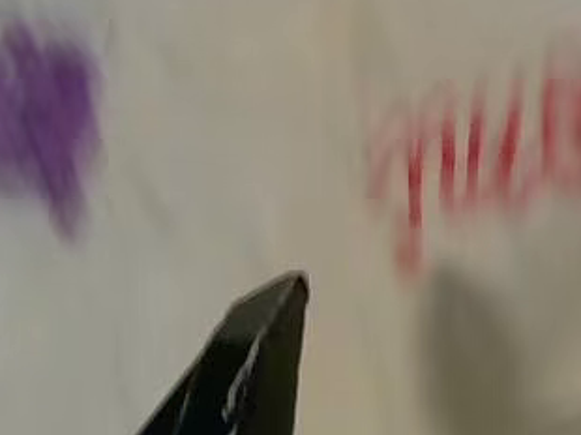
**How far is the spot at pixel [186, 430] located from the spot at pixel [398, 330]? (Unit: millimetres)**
93

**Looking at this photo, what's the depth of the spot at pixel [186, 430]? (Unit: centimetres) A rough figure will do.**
8

